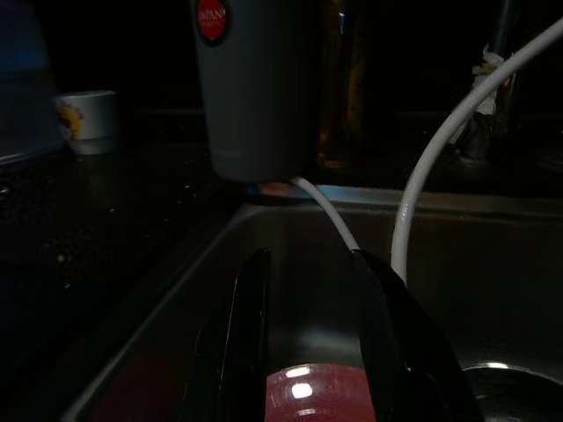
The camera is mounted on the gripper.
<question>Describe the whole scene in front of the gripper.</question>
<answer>The photo shows a dimly lit metal sink with a dark counter beside it. A grey cylinder with a red round sticker stands near the sink's corner, a small white cup is on the left, and a white hose or cable curves down into the sink. Between the two dark gripper fingers there is a shiny red rounded object.</answer>
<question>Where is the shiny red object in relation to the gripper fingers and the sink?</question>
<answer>In the sink, between the gripper fingers</answer>
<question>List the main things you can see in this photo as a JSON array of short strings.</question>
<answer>["metal sink", "grey cylinder with a red sticker", "white cup", "white hose or cable", "shiny red rounded object", "dark gripper fingers"]</answer>
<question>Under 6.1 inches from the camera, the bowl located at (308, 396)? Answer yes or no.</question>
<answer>no</answer>
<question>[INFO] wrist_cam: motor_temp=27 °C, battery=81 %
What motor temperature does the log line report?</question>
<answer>The log line reports a motor temperature of 27 °C.</answer>
